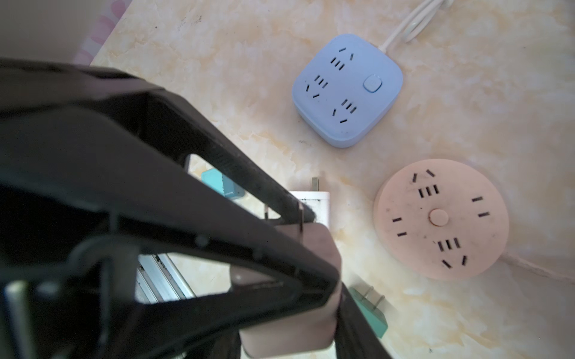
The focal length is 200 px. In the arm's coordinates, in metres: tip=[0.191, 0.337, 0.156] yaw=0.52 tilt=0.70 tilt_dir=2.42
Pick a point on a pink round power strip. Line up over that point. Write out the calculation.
Pink round power strip: pixel (440, 221)
Where the gripper would land: (320, 253)
Gap right in the image ≈ 0.110 m
Gap up in the image ≈ 0.034 m
Image right, in the arm's axes = (cos(yaw), sin(yaw)) = (cos(0.52), sin(0.52)) = (0.868, 0.497)
Image up, in the arm's axes = (-sin(yaw), cos(yaw)) = (-0.497, 0.868)
Move = gap right * image right + gap up * image up = 0.110 * (0.868, 0.497) + 0.034 * (-0.497, 0.868) = (0.079, 0.084) m
Target = tip + move = (0.191, 0.337) + (0.079, 0.084) = (0.270, 0.421) m
Distance to move = sqrt(0.079^2 + 0.084^2) = 0.115 m
Already lined up (within 0.02 m)? 0.115 >= 0.02, so no
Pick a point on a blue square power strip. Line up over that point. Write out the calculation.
Blue square power strip: pixel (346, 90)
Where the gripper would land: (320, 253)
Gap right in the image ≈ 0.037 m
Gap up in the image ≈ 0.162 m
Image right, in the arm's axes = (cos(yaw), sin(yaw)) = (cos(0.52), sin(0.52)) = (0.868, 0.497)
Image up, in the arm's axes = (-sin(yaw), cos(yaw)) = (-0.497, 0.868)
Move = gap right * image right + gap up * image up = 0.037 * (0.868, 0.497) + 0.162 * (-0.497, 0.868) = (-0.048, 0.159) m
Target = tip + move = (0.191, 0.337) + (-0.048, 0.159) = (0.143, 0.496) m
Distance to move = sqrt((-0.048)^2 + 0.159^2) = 0.166 m
Already lined up (within 0.02 m)? 0.166 >= 0.02, so no
